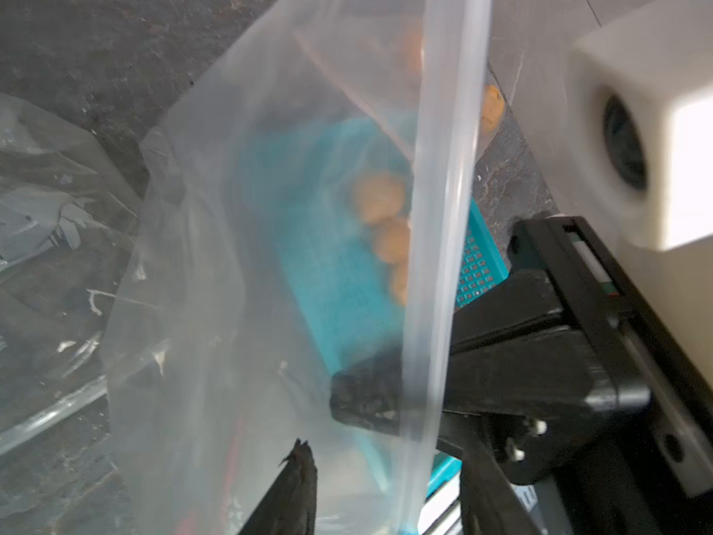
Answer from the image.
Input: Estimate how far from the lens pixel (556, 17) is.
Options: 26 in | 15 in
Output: 26 in
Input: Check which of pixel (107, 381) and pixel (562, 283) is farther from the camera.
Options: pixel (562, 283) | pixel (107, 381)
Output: pixel (107, 381)
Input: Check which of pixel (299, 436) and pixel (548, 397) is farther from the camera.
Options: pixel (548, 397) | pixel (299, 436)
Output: pixel (299, 436)
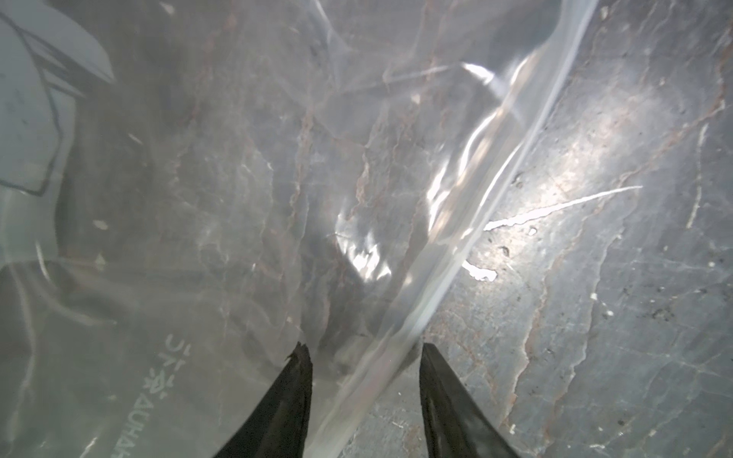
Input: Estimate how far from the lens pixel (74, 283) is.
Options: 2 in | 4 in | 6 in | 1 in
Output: 4 in
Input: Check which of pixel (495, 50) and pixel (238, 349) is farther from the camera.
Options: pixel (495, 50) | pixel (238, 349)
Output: pixel (238, 349)
